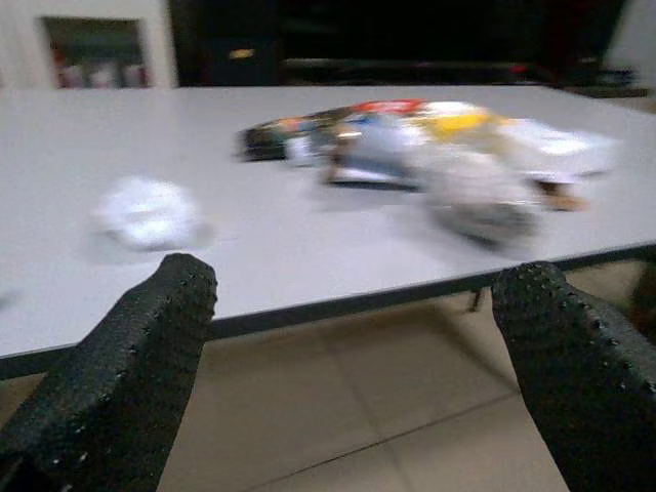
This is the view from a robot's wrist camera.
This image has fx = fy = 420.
the spot at pixel (402, 278) depth from viewpoint: 0.284 metres.
direct distance the spot at pixel (412, 126)–the spot at pixel (529, 213): 0.148 metres.
the spot at pixel (583, 472) camera range: 0.071 metres.
